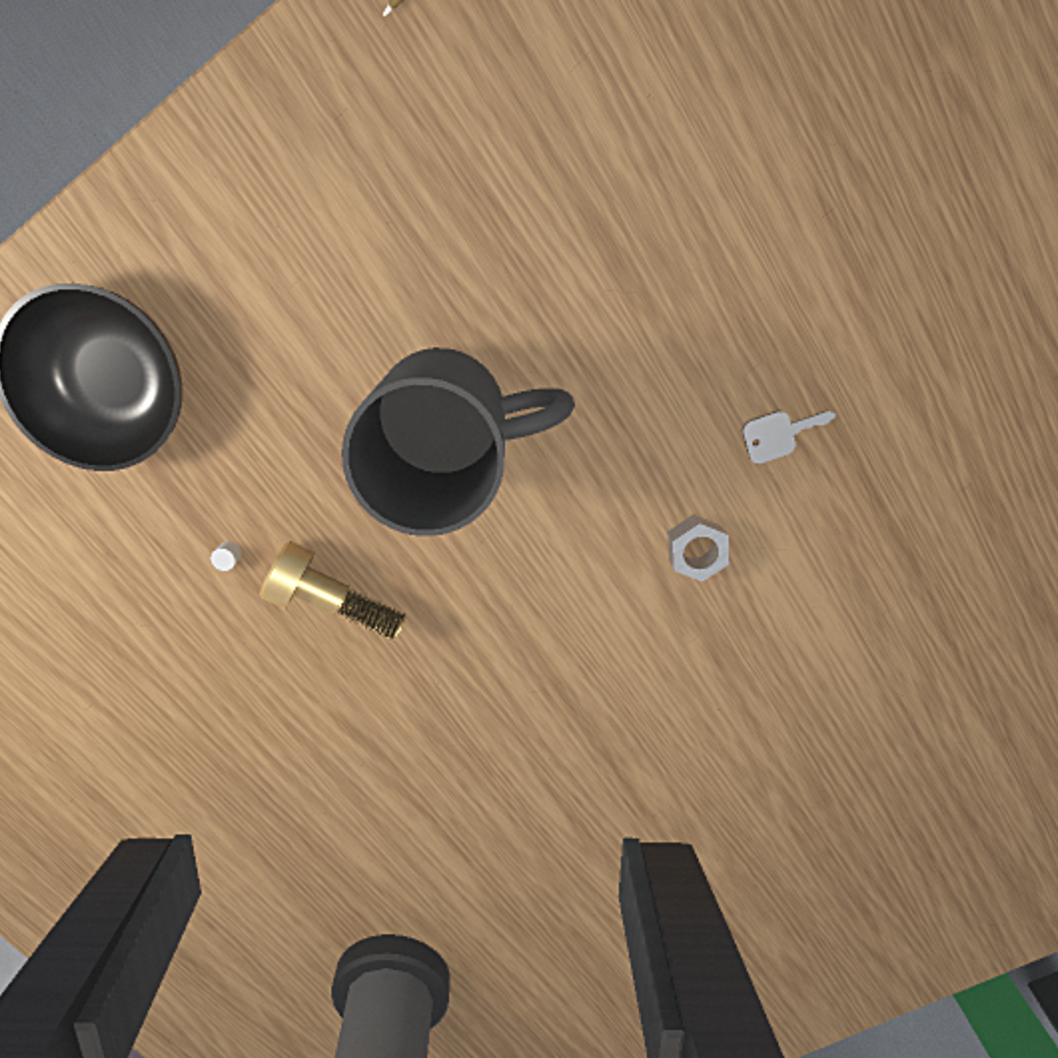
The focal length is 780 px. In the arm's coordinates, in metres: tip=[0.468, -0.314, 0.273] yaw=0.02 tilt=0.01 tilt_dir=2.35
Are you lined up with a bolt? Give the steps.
Bolt: pixel (324, 591)
Spot straight below the gripper: (480, 399)
Error right in the picture ≈ -0.091 m
Error up in the picture ≈ -0.109 m
Picture right, in the arm's axes = (cos(yaw), sin(yaw)) = (cos(0.02), sin(0.02)) = (1.000, 0.020)
Picture up, in the arm's axes = (-sin(yaw), cos(yaw)) = (-0.020, 1.000)
Move = error right · picture right + error up · picture up = -0.091 · (1.000, 0.020) + (-0.109) · (-0.020, 1.000) = (-0.089, -0.111) m
Target = tip + move = (0.468, -0.314) + (-0.089, -0.111) = (0.379, -0.425) m
Distance to move = √((-0.089)² + (-0.111)²) = 0.142 m
Lined up (within 0.02 m)? 0.142 ≥ 0.02, so no
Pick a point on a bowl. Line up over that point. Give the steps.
Bowl: pixel (86, 376)
Spot straight below the gripper: (480, 399)
Error right in the picture ≈ -0.222 m
Error up in the picture ≈ 0.012 m
Picture right, in the arm's axes = (cos(yaw), sin(yaw)) = (cos(0.02), sin(0.02)) = (1.000, 0.020)
Picture up, in the arm's axes = (-sin(yaw), cos(yaw)) = (-0.020, 1.000)
Move = error right · picture right + error up · picture up = -0.222 · (1.000, 0.020) + 0.012 · (-0.020, 1.000) = (-0.222, 0.008) m
Target = tip + move = (0.468, -0.314) + (-0.222, 0.008) = (0.246, -0.306) m
Distance to move = √((-0.222)² + 0.008²) = 0.222 m
Lined up already (within 0.02 m)? 0.222 ≥ 0.02, so no
